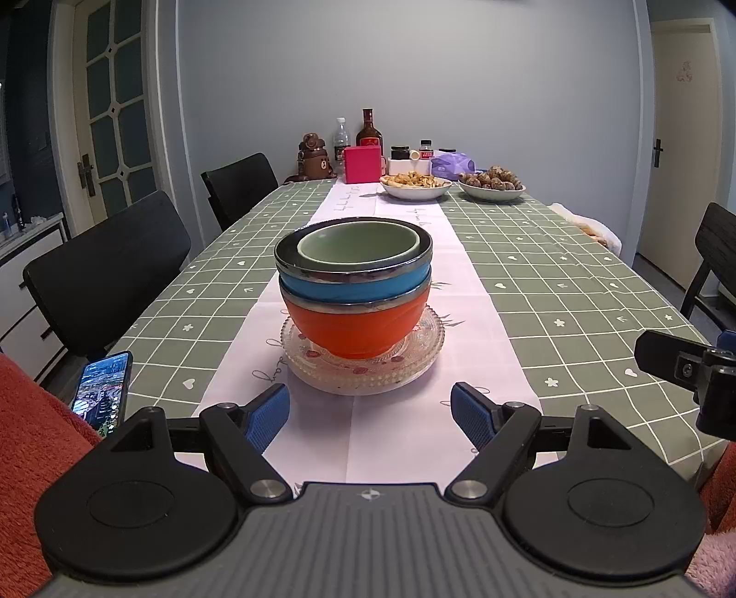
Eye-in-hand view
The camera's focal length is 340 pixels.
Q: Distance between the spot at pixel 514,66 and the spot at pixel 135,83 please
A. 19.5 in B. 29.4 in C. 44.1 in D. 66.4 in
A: D
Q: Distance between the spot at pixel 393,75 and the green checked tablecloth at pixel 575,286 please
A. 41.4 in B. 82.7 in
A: A
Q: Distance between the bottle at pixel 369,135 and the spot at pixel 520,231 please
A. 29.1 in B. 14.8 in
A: A
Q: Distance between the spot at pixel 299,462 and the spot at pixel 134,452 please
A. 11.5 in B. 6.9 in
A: B
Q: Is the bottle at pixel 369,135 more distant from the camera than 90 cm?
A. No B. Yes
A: B
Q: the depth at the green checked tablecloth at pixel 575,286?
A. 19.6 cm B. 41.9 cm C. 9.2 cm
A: B
